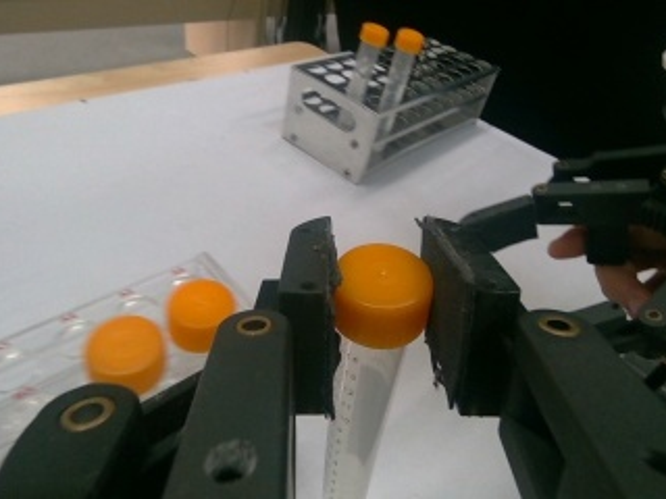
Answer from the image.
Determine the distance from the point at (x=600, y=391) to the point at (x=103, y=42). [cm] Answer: 260.9
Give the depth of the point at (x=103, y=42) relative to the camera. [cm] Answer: 216.7
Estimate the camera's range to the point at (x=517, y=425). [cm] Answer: 7.6
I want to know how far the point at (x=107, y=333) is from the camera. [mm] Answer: 123
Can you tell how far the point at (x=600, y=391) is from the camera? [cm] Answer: 5.8
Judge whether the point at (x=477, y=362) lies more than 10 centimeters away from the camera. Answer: no
